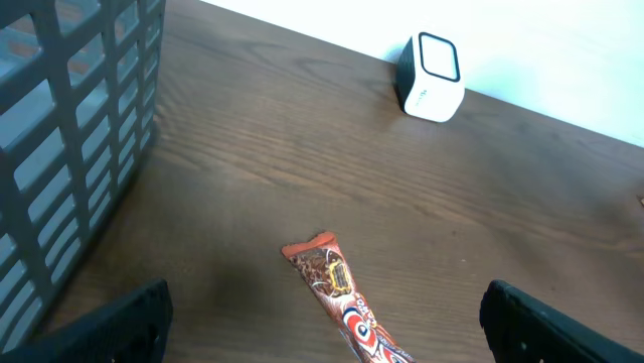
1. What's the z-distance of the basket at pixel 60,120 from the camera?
about 125 mm
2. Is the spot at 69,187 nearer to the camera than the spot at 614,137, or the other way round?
the spot at 69,187
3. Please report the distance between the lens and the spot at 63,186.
about 147 mm
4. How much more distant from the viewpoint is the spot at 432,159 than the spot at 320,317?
about 190 mm
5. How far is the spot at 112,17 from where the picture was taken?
about 137 mm
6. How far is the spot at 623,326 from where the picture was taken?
about 380 mm
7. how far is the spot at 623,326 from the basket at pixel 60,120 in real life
about 554 mm
